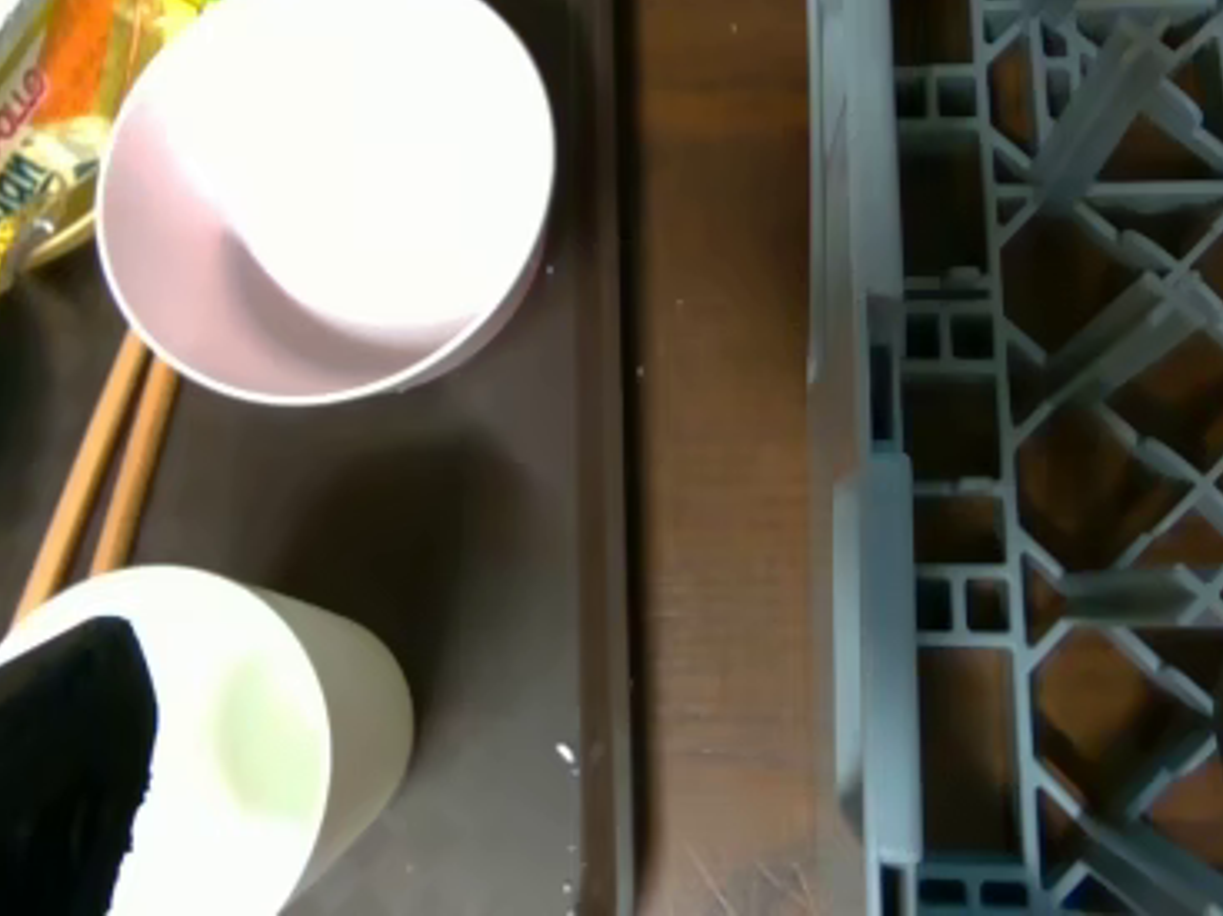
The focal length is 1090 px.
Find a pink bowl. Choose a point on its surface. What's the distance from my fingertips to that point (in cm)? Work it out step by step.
Where the fingertips would meet: pixel (660, 708), depth ≈ 9.5 cm
Pink bowl: pixel (328, 168), depth ≈ 30.9 cm
Forward = object depth - fingertip depth = 30.9 - 9.5 = 21.4 cm
Right of the fingertips ≈ -9.6 cm
Down from the fingertips ≈ -7.6 cm
Distance = √(forward² + right² + down²) = √(21.4² + (-9.6)² + (-7.6)²) = 24.7 cm
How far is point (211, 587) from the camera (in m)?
0.203
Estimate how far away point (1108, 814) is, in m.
0.243
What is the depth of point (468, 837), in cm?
26.6
